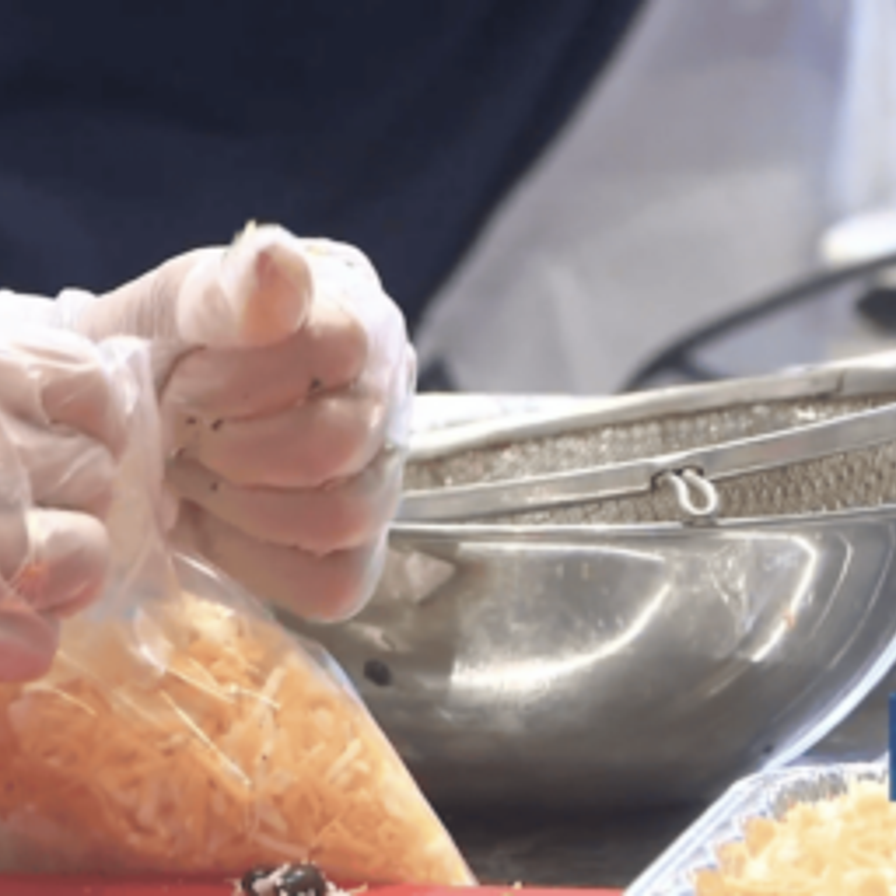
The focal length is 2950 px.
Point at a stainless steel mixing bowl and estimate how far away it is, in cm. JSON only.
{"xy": [638, 649], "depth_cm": 90.6}
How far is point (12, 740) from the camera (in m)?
0.859
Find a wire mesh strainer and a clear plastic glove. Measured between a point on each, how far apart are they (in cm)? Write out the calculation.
Wire mesh strainer: at (701, 453), depth ≈ 92.5 cm
Clear plastic glove: at (264, 404), depth ≈ 84.9 cm
Offset across the image ≈ 13.5 cm
Depth offset = 92.5 - 84.9 = 7.6 cm
Straight-line distance = sqrt(offset across the image^2 + depth offset^2) = sqrt(13.5^2 + 7.6^2) = 15.5 cm
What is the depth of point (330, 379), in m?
0.856
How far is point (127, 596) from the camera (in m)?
0.838
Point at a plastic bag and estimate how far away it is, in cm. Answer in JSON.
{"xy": [166, 736], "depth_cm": 85.2}
